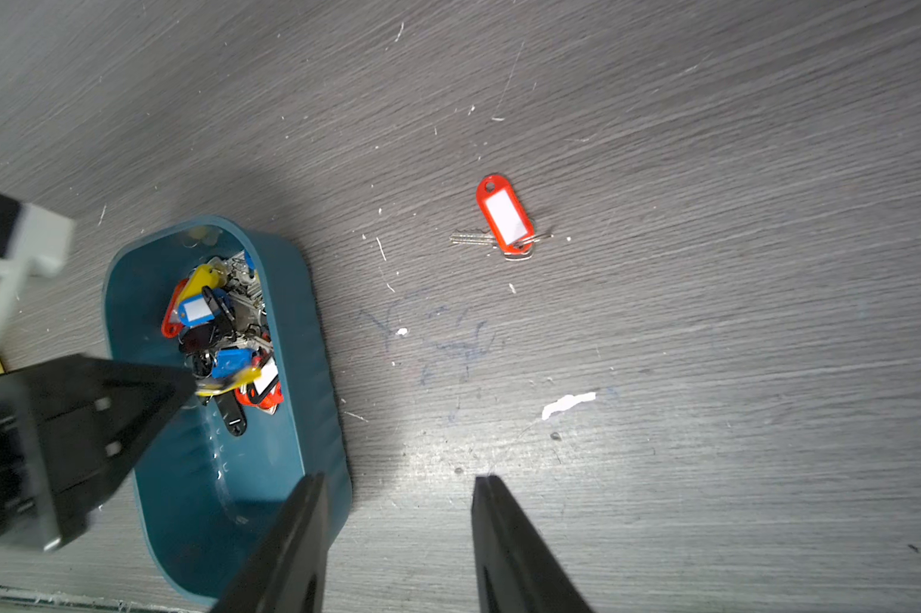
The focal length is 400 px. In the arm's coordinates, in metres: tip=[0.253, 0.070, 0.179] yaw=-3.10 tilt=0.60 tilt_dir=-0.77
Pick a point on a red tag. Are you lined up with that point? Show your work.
Red tag: pixel (503, 218)
Going straight down, the gripper lands at: (529, 341)
Error right in the picture ≈ -0.015 m
Error up in the picture ≈ 0.072 m
Picture right, in the arm's axes = (cos(yaw), sin(yaw)) = (cos(-3.10), sin(-3.10)) = (-0.999, -0.042)
Picture up, in the arm's axes = (-sin(yaw), cos(yaw)) = (0.042, -0.999)
Move = error right × picture right + error up × picture up = -0.015 × (-0.999, -0.042) + 0.072 × (0.042, -0.999) = (0.018, -0.071) m
Goal = tip + move = (0.253, 0.070) + (0.018, -0.071) = (0.271, -0.001) m
Distance to move = √(0.018² + (-0.071)²) = 0.073 m
Lined up (within 0.02 m)? 0.073 ≥ 0.02, so no
